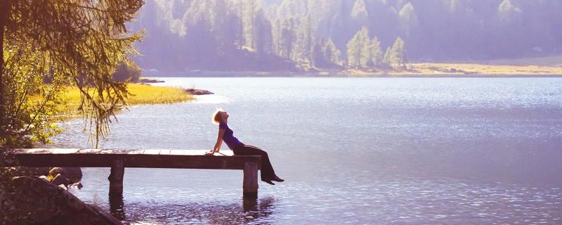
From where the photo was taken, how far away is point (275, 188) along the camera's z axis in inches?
1114

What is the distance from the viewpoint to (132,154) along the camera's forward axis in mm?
24125

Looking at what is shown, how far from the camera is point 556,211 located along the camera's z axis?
25.1 meters

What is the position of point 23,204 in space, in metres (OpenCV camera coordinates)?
(-5.40, 1.92, 16.33)

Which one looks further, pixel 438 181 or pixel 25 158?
pixel 438 181

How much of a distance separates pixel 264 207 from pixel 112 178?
511 cm

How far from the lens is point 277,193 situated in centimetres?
2703

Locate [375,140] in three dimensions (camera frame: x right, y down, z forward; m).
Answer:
(6.11, 1.79, 50.34)

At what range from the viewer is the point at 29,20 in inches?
790

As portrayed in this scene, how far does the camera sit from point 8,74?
23078 mm

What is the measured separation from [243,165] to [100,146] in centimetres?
1899

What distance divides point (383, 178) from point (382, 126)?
3105 cm

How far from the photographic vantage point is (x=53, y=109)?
24.9 metres

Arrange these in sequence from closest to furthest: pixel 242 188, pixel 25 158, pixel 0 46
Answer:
pixel 0 46, pixel 25 158, pixel 242 188

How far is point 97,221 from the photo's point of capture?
58.7 feet

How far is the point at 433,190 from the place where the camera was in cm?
2891

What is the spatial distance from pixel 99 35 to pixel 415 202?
11.7 metres

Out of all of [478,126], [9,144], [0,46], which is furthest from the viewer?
[478,126]

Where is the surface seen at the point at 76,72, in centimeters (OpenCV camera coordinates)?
(-584, -113, 2222)

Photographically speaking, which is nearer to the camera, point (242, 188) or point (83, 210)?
point (83, 210)

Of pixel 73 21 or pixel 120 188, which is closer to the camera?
pixel 73 21

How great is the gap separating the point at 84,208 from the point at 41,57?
7.03 m

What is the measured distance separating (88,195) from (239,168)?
5.51 meters
